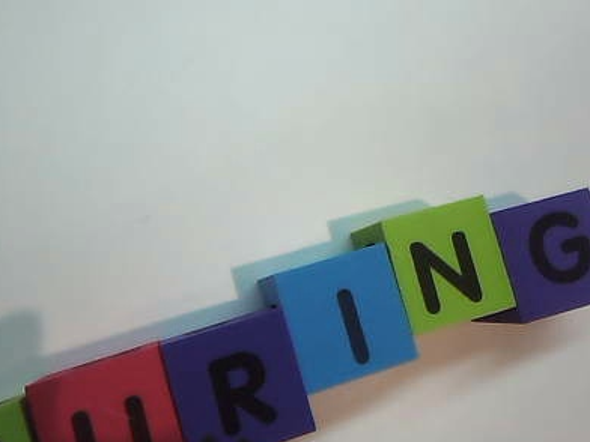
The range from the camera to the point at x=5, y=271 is 0.31 m.
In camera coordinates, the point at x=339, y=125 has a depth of 0.35 m.
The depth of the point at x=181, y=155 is 0.33 m.
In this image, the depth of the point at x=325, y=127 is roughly 0.35 m.
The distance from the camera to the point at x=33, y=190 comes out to 0.32 m.
